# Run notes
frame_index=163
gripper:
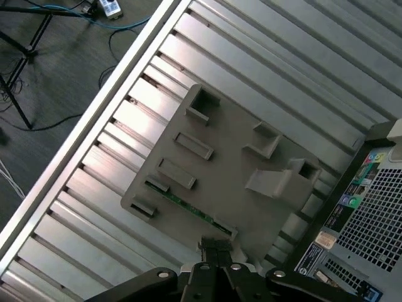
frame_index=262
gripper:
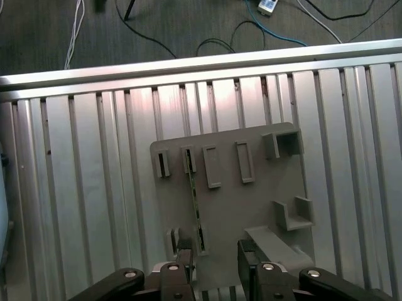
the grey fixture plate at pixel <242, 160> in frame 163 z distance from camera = 35.7 centimetres
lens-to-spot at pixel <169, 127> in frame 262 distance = 35.7 centimetres
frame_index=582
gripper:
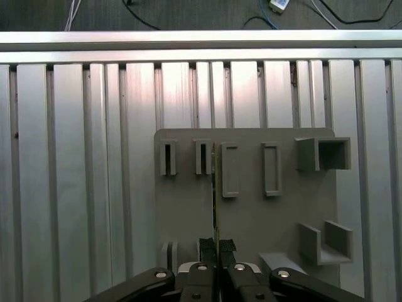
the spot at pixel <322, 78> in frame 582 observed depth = 29.4 centimetres
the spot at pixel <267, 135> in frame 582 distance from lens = 28.0 centimetres
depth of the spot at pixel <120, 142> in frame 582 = 27.9 centimetres
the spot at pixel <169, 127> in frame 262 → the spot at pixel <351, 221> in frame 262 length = 30.0 centimetres
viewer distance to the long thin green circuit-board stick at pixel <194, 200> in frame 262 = 33.2 centimetres
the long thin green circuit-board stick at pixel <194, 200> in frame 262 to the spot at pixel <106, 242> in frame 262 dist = 13.9 centimetres
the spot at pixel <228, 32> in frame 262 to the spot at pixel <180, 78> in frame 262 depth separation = 85.3 centimetres
